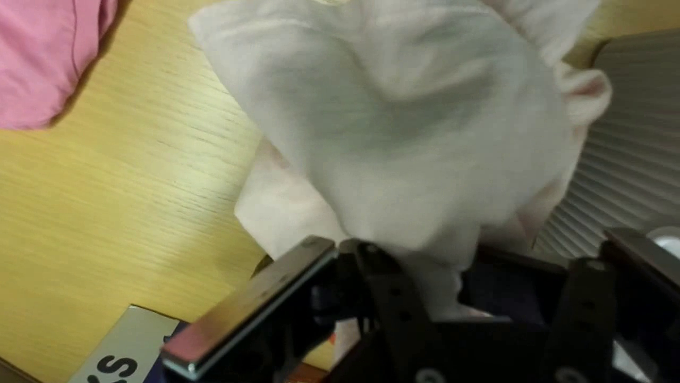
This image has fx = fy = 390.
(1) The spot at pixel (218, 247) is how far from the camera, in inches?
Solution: 11.1 in
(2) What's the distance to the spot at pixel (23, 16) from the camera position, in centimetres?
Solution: 22.6 cm
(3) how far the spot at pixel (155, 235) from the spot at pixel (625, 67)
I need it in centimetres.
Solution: 30.6 cm
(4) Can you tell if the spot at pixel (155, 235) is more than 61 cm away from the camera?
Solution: nope
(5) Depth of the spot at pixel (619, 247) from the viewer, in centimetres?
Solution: 11.5 cm
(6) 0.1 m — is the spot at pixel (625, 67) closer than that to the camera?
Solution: nope
